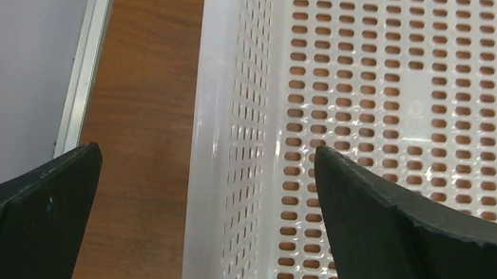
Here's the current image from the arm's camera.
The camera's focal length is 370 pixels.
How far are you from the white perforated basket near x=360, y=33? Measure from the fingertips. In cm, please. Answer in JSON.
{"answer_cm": 15.8}
